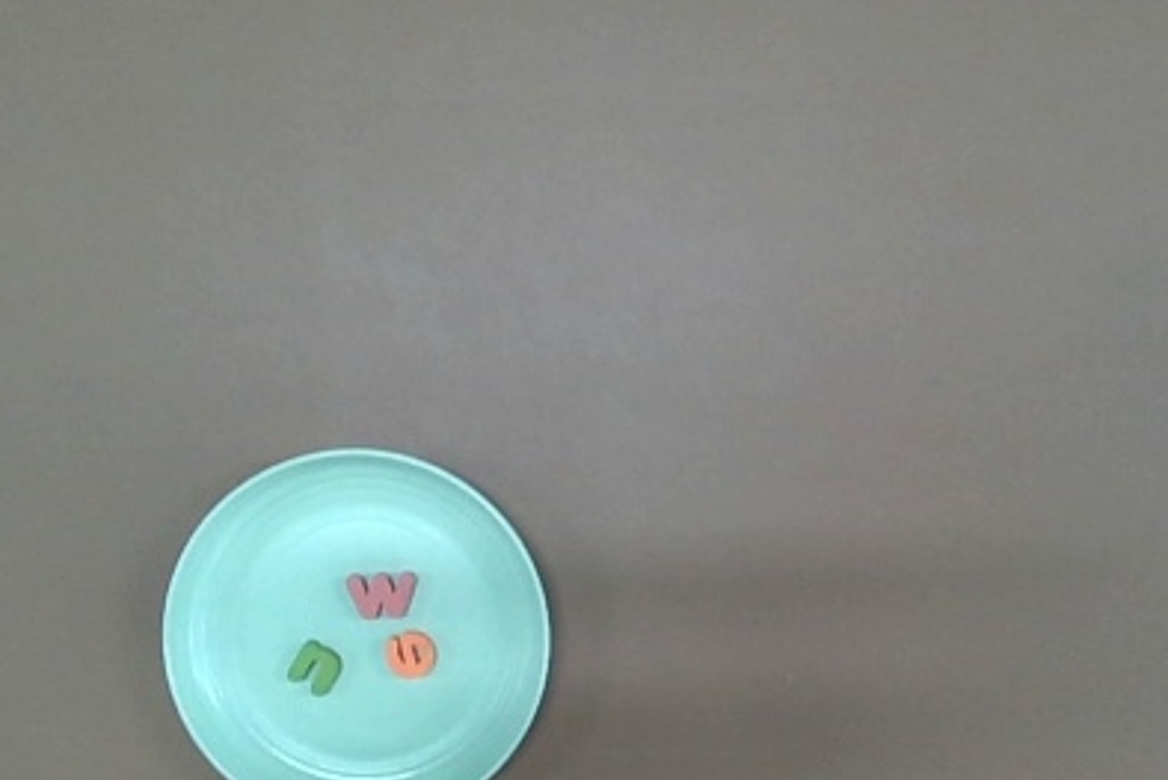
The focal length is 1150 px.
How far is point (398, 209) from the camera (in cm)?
60.0
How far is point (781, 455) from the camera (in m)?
0.61
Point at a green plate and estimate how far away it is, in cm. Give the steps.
Pixel: (250, 716)
Endpoints: (220, 502), (493, 775)
Size in the image = sqrt((493 - 220)^2 + (775 - 502)^2) = 386 px
Physical size ≈ 19.9 cm
Distance from the camera = focal length * physical size / size in the image = 1150 * 19.9 / 386 = 59.3 cm
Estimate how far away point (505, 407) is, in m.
0.61
